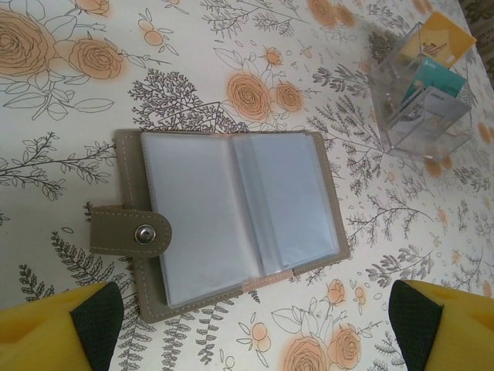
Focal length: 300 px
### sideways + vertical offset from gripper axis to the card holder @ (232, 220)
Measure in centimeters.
left by 1.3 centimeters, down by 2.8 centimeters

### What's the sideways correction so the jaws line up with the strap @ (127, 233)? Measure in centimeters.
left by 5.7 centimeters

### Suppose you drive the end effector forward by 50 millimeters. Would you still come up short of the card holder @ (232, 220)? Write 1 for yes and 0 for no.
1

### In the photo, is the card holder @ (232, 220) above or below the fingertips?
above

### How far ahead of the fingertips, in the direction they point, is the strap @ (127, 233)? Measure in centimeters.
roughly 4.4 centimeters

